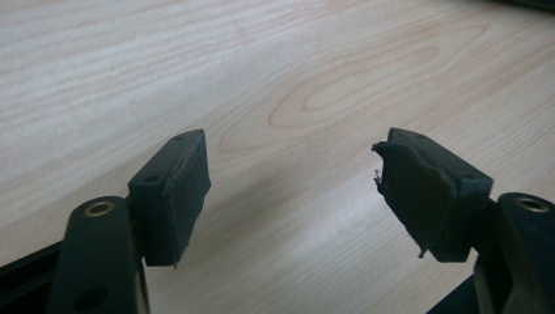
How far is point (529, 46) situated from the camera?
0.205m

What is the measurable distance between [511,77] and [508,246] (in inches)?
7.55

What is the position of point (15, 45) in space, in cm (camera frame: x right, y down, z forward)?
(-12.4, -5.3, 13.4)

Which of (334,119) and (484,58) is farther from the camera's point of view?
(484,58)

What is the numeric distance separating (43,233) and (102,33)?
0.099m

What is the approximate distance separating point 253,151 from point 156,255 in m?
0.080

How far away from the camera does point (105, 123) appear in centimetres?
13.6

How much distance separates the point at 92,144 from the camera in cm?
13.3

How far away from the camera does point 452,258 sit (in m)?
0.080

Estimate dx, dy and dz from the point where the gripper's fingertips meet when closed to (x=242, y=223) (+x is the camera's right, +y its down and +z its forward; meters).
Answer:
(-0.022, 0.037, 0.034)

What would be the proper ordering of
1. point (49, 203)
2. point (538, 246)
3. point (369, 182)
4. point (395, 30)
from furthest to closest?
point (395, 30) → point (369, 182) → point (49, 203) → point (538, 246)

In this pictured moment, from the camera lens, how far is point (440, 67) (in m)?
0.185

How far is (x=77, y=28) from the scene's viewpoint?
141 mm

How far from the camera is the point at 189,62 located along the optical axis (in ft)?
0.492

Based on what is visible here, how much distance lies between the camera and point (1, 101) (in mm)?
129

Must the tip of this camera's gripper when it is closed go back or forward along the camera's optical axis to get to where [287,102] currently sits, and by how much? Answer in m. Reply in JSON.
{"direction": "forward", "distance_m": 0.050}

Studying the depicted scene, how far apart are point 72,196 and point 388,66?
185 millimetres

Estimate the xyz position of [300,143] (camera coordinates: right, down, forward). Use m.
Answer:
(0.012, -0.008, 0.155)

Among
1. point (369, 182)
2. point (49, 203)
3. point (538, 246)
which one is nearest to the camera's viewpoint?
point (538, 246)

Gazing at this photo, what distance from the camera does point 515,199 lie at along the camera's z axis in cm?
7.0

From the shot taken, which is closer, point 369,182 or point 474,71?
point 369,182

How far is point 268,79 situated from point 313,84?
0.026 m

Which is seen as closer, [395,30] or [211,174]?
[211,174]

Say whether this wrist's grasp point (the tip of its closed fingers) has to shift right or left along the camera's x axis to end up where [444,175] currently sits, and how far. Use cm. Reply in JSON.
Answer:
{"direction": "right", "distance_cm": 4.0}

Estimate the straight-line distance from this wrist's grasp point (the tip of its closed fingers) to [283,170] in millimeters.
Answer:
44

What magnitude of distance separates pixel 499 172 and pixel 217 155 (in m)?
0.176

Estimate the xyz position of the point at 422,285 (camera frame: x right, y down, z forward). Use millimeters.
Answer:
(80, 71, 155)
